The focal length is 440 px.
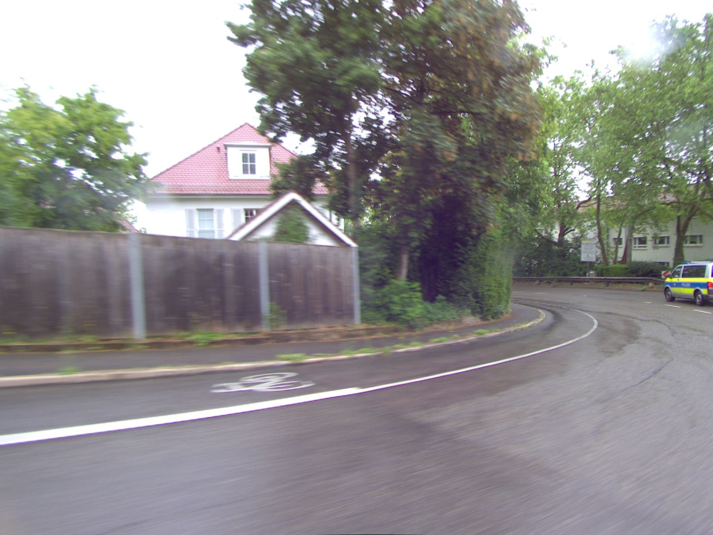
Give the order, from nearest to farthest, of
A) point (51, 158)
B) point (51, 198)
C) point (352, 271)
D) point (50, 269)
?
point (50, 269)
point (352, 271)
point (51, 158)
point (51, 198)

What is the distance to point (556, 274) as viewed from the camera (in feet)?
130

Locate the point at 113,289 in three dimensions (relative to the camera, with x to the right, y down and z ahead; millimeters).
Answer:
(-4158, 356, 7715)

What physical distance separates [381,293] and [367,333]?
155cm

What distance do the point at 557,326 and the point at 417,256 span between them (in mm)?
4924

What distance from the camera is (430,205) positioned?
13.4 metres

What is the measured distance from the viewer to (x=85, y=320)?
752 centimetres

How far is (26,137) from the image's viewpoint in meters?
13.0

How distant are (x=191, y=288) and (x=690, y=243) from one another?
4921cm

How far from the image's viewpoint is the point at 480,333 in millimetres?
11087

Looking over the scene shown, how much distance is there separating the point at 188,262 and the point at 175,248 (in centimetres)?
32

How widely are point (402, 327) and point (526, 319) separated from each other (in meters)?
5.52

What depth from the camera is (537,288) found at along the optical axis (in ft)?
118

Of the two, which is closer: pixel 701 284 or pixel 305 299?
pixel 305 299

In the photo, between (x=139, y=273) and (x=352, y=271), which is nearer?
(x=139, y=273)

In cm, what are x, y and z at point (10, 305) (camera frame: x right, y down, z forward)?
(-545, 57, 714)

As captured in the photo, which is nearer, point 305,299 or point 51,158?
point 305,299

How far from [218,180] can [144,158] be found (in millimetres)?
5456

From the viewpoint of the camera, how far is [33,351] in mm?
6954

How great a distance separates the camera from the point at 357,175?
43.6ft

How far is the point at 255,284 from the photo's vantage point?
8.91 m

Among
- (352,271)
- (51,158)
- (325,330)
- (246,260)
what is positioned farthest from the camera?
(51,158)

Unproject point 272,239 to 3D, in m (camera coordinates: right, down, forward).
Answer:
(-1.73, -0.55, 9.11)
